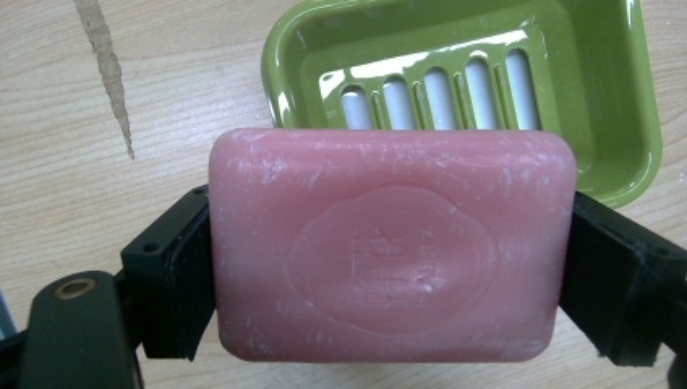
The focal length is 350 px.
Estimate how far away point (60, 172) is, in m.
0.147
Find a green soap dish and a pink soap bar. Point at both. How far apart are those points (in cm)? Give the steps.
Green soap dish: at (622, 104), depth ≈ 12.7 cm
Pink soap bar: at (391, 252), depth ≈ 7.3 cm
Offset in the image plane ≈ 10.2 cm
Depth offset = 12.7 - 7.3 = 5.4 cm
Distance = √(offset in the image plane² + depth offset²) = √(10.2² + 5.4²) = 11.5 cm
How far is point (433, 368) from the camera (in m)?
0.161
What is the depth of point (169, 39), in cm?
14.6
